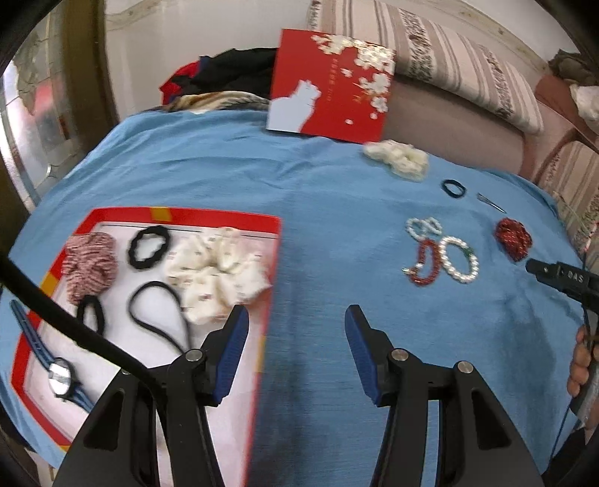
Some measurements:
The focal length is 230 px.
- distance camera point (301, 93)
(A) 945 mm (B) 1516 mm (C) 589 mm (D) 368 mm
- D
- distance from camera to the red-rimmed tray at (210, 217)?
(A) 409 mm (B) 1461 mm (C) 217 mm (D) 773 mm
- C
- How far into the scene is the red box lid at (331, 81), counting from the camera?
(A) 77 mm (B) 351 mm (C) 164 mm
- B
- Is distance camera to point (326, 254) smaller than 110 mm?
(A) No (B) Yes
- A
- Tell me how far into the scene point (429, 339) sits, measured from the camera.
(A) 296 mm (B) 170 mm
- B
